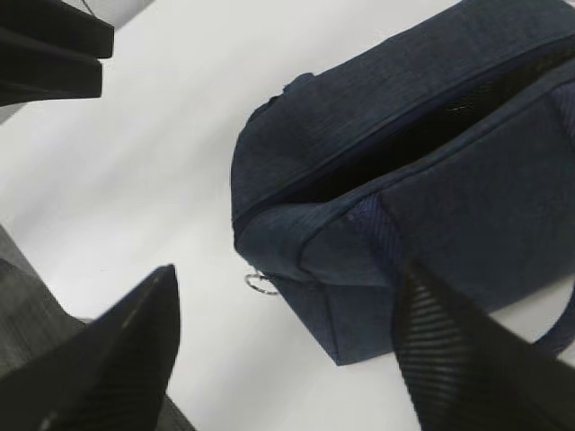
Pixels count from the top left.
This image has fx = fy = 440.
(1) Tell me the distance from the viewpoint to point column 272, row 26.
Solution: 65.7 cm.
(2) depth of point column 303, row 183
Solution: 25.5 cm.
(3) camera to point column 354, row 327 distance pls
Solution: 29.8 cm.
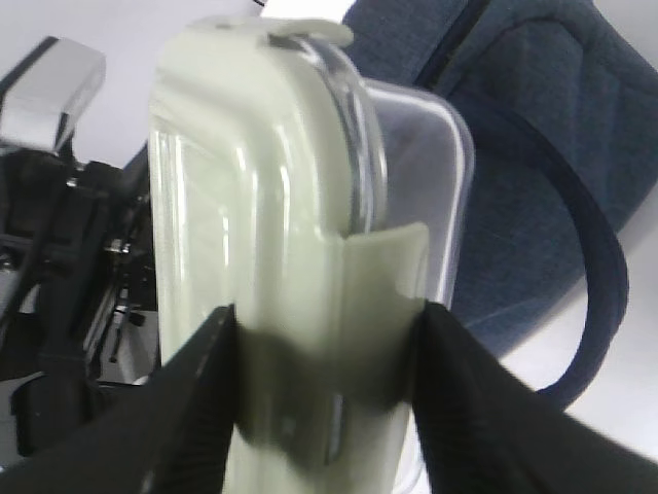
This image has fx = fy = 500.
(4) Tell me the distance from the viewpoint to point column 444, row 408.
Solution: 8.9 cm.
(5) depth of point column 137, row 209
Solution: 29.3 cm.
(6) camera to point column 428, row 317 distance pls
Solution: 10.6 cm.
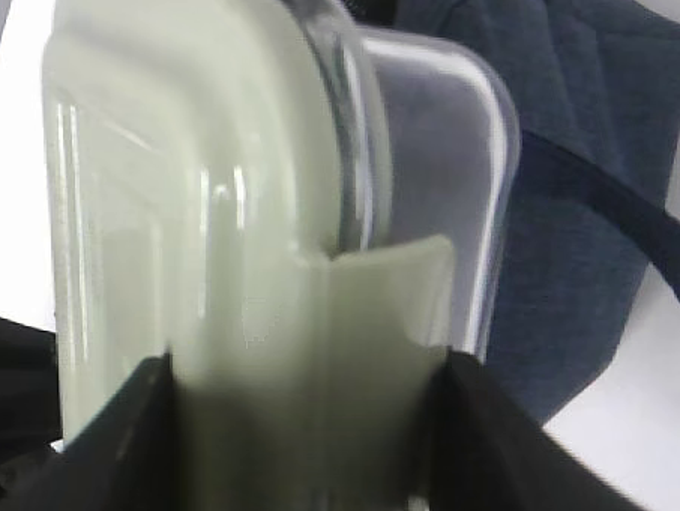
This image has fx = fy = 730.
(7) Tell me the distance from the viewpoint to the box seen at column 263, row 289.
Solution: 9.3 cm.
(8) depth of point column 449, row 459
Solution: 10.1 cm.
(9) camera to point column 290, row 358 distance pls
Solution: 9.4 cm.
